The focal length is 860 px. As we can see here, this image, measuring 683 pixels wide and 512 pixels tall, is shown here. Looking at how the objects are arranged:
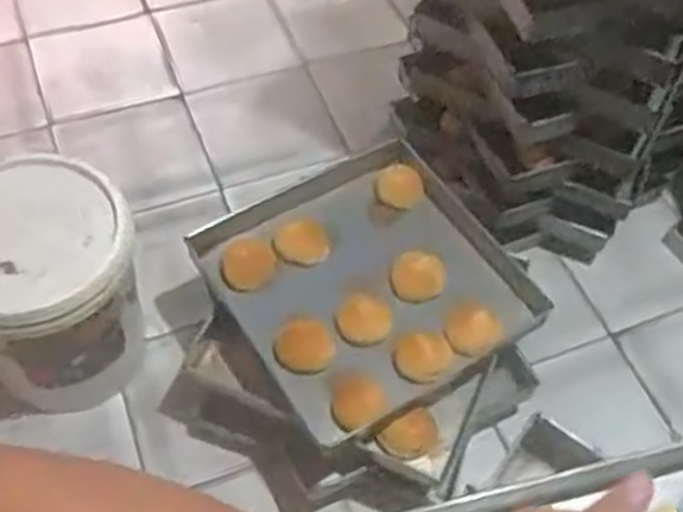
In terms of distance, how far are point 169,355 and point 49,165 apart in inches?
16.84

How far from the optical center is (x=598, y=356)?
170.1cm

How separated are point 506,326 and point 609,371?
352 mm

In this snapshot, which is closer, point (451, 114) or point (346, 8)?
point (451, 114)

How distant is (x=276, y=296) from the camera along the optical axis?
1523mm

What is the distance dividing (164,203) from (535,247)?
0.81m

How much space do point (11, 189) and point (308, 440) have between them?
0.63 metres

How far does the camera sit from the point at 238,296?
1.52m

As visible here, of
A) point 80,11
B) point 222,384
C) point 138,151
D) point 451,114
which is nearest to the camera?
point 222,384

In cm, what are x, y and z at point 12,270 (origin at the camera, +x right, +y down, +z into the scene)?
(-50.1, 2.1, 133.0)

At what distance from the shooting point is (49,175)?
141.5cm

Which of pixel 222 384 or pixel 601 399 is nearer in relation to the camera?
pixel 222 384

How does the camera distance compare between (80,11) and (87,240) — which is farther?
(80,11)

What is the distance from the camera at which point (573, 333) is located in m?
1.69

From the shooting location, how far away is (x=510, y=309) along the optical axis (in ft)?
4.92

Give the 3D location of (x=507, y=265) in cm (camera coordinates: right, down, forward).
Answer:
(29.8, 1.7, 154.5)

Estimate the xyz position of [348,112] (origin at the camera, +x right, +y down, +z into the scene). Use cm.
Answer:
(1.8, -35.1, 209.5)

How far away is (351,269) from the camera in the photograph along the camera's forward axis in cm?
157.9

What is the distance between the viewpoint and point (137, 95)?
2089 mm

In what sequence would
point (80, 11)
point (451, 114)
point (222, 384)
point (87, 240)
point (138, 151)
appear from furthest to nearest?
point (80, 11), point (138, 151), point (451, 114), point (222, 384), point (87, 240)

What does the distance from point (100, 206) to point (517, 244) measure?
2.848 ft

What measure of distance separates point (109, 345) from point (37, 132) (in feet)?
2.53

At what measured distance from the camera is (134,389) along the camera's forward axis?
4.952ft
